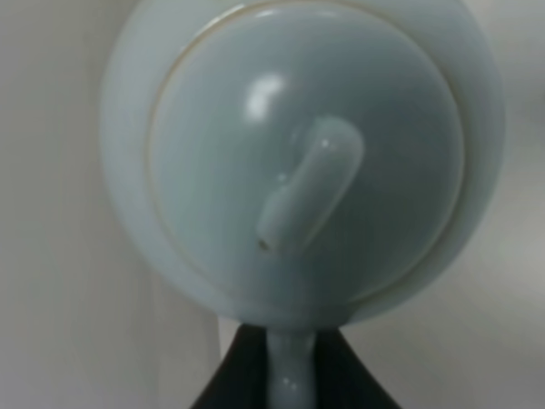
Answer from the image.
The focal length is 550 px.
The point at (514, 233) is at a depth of 0.185 metres.
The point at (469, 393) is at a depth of 0.198 metres.
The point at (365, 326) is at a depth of 0.226 metres.
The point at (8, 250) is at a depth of 0.267 metres.
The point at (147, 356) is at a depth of 0.280 metres.
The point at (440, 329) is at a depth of 0.204 metres.
